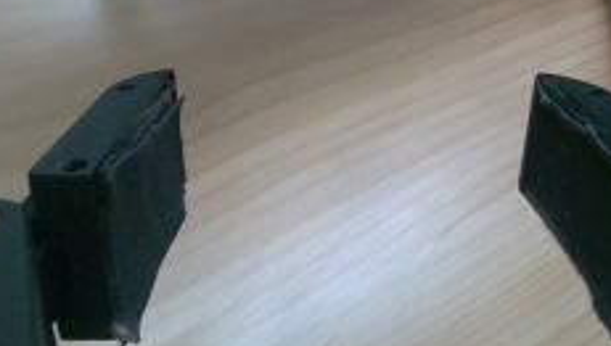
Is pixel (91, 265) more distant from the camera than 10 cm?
no

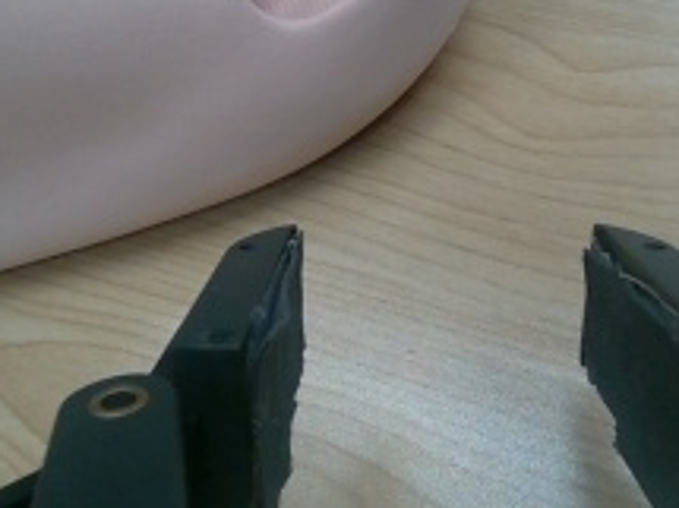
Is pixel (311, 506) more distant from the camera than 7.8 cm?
yes

